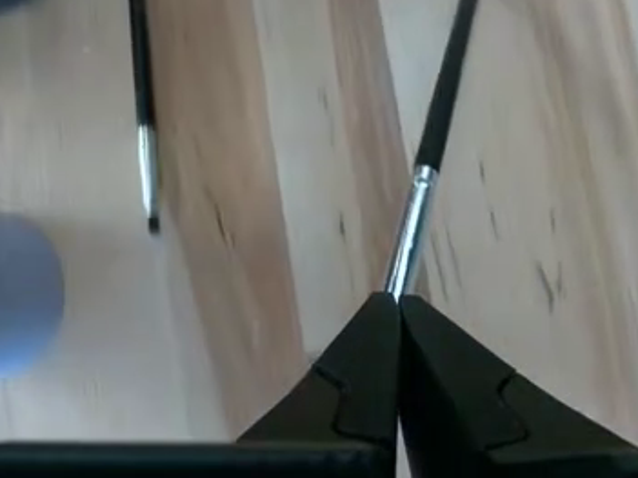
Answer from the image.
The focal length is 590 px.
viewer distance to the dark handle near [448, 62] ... 196 millimetres
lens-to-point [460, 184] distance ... 193 millimetres
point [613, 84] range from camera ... 186 millimetres
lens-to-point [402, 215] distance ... 195 millimetres
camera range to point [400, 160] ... 197 millimetres
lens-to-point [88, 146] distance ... 217 millimetres
